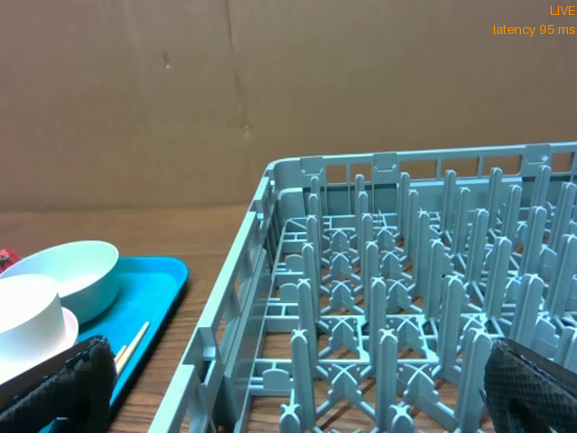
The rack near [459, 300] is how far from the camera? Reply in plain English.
The rack near [459, 300] lies at roughly 266 millimeters from the camera.
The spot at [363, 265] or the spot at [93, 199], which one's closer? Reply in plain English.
Weighing the spot at [93, 199] against the spot at [363, 265] for camera distance, the nearer is the spot at [363, 265].
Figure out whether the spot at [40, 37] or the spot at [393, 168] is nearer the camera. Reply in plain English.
The spot at [393, 168] and the spot at [40, 37] differ in depth, and the closer of them is the spot at [393, 168].
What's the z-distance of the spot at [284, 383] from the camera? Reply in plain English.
Relative to the camera, the spot at [284, 383] sits at a depth of 289 millimeters.
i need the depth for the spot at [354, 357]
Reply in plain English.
The spot at [354, 357] sits 325 millimeters from the camera.
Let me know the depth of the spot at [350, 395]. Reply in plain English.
The camera is separated from the spot at [350, 395] by 278 millimeters.
